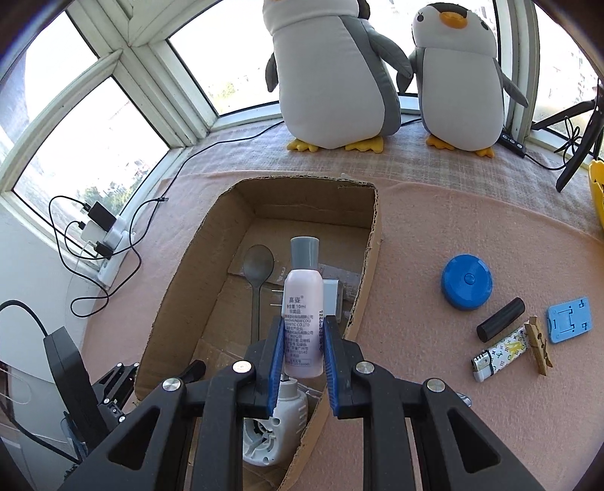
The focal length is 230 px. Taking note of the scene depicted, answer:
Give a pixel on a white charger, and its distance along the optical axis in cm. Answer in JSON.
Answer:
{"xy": [334, 297], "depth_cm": 18.0}

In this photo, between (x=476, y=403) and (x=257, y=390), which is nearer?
(x=257, y=390)

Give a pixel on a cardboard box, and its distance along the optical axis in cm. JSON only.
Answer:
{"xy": [181, 287], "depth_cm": 21.2}

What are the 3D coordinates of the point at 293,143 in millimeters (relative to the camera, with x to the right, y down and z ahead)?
(-15, -192, 341)

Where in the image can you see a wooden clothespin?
[540, 346]

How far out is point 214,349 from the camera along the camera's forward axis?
221 millimetres

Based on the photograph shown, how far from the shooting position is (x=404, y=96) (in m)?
0.30

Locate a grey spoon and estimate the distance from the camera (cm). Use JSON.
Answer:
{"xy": [259, 272], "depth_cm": 23.0}

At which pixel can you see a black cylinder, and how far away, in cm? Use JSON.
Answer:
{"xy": [500, 319], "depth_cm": 13.6}

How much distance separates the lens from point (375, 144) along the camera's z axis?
0.29m

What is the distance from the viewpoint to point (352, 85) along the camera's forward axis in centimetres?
22.1

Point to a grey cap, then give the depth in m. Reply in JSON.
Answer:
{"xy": [305, 253], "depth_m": 0.127}

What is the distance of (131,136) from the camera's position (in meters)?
0.41

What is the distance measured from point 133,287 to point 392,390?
1.392 ft

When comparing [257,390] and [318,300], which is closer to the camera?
[257,390]

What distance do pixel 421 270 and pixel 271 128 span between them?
394 millimetres

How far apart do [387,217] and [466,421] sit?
0.699ft

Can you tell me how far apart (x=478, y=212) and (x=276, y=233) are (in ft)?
0.76

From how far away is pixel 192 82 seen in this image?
398 mm

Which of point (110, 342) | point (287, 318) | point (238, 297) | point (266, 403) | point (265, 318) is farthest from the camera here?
point (110, 342)

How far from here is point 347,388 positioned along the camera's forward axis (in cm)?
7.1

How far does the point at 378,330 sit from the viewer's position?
185 mm

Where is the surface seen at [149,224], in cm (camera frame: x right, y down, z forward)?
(-31.9, -7.9, 40.4)
